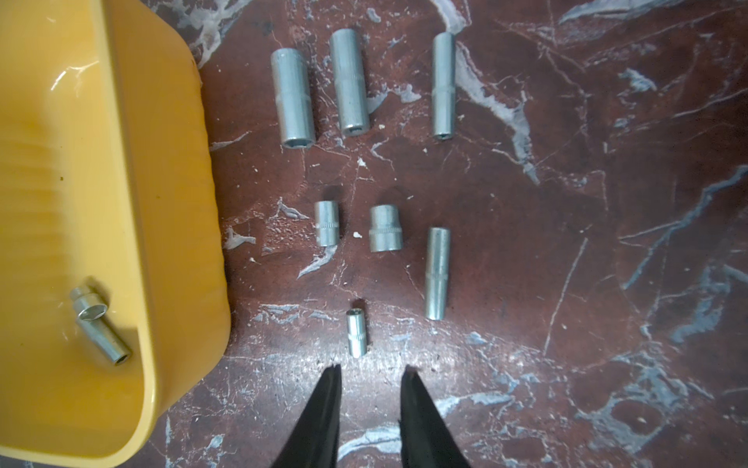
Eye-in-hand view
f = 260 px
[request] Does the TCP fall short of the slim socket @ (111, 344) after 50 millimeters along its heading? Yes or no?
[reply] Yes.
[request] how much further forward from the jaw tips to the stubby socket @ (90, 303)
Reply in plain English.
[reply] About 89 millimeters along the axis.
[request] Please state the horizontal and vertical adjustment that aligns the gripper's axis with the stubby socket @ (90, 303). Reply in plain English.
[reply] Go 210 millimeters to the left and 46 millimeters down.
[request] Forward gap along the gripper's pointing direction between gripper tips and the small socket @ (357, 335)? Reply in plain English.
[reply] About 50 millimeters along the axis.
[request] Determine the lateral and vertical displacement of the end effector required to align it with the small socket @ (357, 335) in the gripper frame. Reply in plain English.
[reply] Aligning the claw with the small socket @ (357, 335) in the gripper's own frame takes 7 millimeters to the left and 32 millimeters down.
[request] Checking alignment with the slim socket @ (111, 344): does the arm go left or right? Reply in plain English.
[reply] Going by the photo, left.
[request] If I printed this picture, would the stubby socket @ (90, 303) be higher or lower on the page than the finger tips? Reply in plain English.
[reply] In the picture, the stubby socket @ (90, 303) appears higher than the finger tips.
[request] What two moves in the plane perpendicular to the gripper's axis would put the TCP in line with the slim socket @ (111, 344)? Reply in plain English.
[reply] The alignment correction needed for the slim socket @ (111, 344) in the gripper's frame is 195 millimeters to the left and 72 millimeters down.
